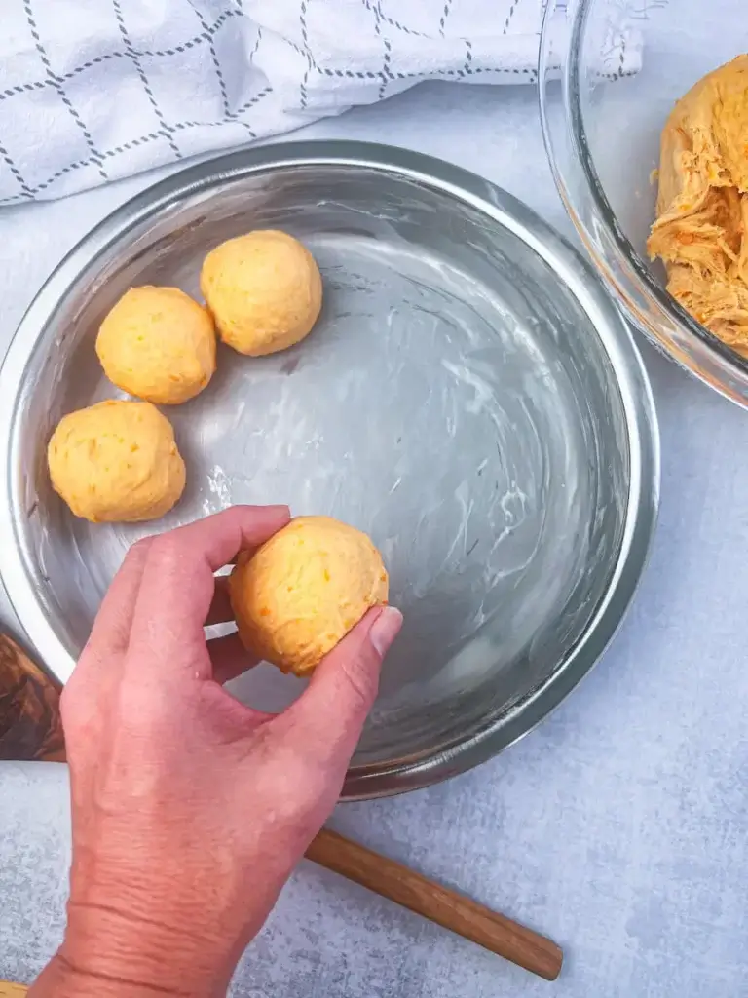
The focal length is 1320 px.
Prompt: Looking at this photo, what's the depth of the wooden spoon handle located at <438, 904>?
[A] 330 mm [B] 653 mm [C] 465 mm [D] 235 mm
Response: [C] 465 mm

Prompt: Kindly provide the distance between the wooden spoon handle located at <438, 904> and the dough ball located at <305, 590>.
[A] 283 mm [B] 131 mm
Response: [B] 131 mm

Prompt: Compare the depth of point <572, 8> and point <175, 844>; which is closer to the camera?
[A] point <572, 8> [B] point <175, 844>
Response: [B] point <175, 844>

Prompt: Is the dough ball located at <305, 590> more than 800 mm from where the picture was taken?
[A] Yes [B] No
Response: [B] No

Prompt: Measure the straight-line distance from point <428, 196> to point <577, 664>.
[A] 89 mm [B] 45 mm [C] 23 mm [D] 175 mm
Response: [D] 175 mm

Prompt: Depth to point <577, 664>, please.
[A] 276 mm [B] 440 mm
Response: [B] 440 mm

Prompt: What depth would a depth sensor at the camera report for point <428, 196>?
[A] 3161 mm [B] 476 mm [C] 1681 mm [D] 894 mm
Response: [B] 476 mm

